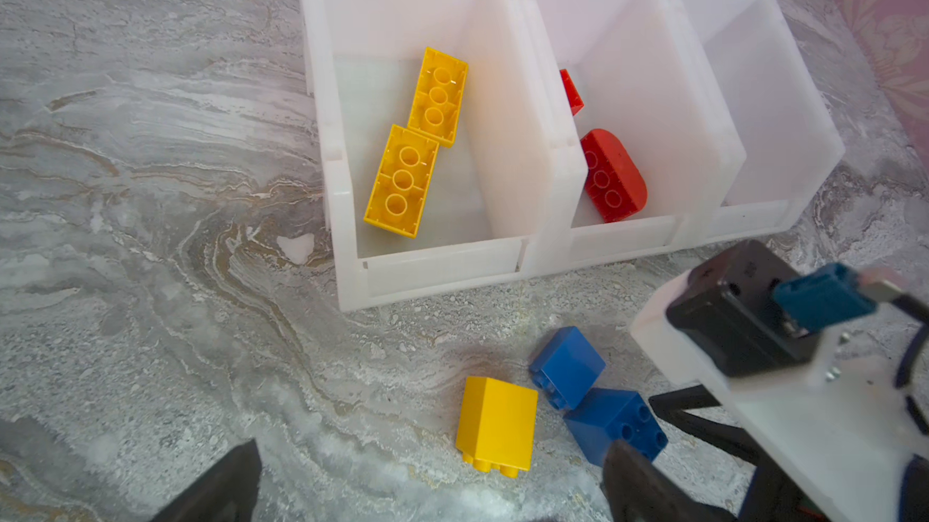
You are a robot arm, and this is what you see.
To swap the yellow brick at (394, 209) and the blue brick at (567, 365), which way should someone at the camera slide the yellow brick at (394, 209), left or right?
Right.
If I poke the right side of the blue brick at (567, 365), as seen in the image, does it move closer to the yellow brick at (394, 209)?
Yes.
